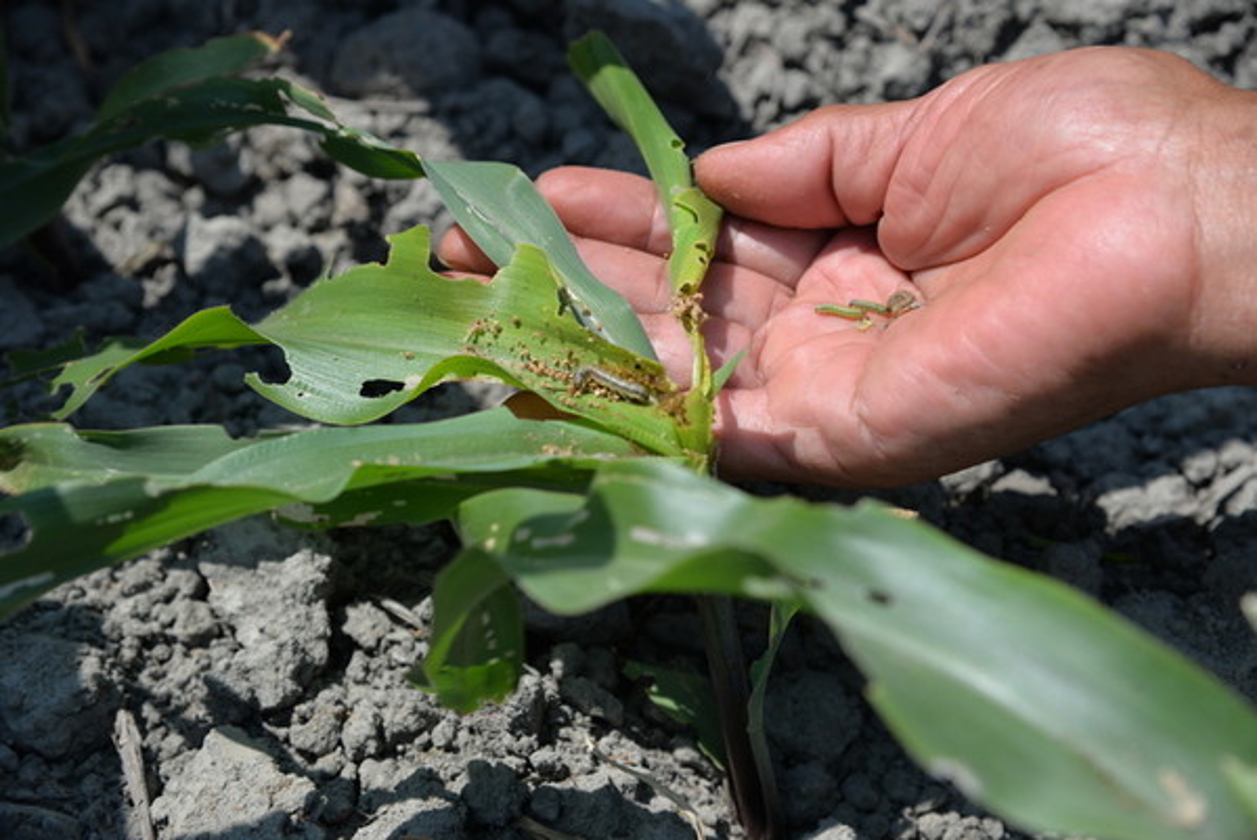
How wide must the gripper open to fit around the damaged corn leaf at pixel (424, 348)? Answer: 3.8 cm.
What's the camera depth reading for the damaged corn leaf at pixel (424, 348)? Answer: 40.9 cm.
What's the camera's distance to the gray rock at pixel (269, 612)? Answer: 40.8 cm.
